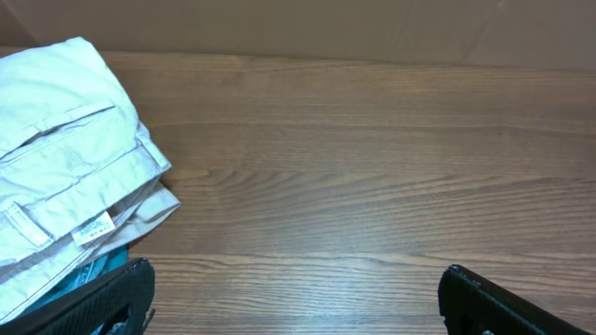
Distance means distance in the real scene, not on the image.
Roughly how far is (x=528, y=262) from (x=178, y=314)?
44.7 cm

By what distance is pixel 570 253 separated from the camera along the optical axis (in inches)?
16.11

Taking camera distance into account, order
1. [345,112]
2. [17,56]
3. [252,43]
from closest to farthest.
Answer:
[17,56], [345,112], [252,43]

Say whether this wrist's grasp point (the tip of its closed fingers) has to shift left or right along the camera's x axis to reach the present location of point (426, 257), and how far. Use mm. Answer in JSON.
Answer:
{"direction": "right", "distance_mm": 167}

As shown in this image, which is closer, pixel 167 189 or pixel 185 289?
pixel 185 289

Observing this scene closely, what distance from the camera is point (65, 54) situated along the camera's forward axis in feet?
1.220

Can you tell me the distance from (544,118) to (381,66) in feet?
1.005

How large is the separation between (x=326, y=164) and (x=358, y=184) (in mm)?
57

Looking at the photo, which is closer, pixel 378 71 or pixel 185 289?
pixel 185 289

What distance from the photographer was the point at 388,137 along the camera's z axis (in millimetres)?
493

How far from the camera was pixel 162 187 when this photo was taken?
39.8 centimetres

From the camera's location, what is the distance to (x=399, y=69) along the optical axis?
58.3 cm

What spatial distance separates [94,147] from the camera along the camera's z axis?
332 mm

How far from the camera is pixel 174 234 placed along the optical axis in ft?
1.265

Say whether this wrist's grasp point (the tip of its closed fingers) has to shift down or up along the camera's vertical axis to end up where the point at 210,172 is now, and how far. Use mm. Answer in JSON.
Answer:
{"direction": "up", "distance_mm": 28}

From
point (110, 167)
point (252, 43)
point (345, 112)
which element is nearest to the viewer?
point (110, 167)

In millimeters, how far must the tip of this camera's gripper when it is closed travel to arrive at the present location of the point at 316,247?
303

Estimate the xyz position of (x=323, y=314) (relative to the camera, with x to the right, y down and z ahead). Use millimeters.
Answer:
(28, 170, 349)

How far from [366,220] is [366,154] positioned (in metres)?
0.111

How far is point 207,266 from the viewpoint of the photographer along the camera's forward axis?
36.8 cm

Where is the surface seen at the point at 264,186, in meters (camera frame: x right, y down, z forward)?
(-0.049, 0.026, 0.431)

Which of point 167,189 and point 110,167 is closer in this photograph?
point 110,167

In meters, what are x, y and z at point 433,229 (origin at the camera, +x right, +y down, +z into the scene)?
(0.184, 0.084, 0.414)

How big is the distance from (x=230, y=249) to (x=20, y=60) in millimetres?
337

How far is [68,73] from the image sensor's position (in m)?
0.361

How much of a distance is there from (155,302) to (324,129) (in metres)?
0.333

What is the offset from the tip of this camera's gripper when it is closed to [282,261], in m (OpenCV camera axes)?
(-0.020, 0.083, 0.282)
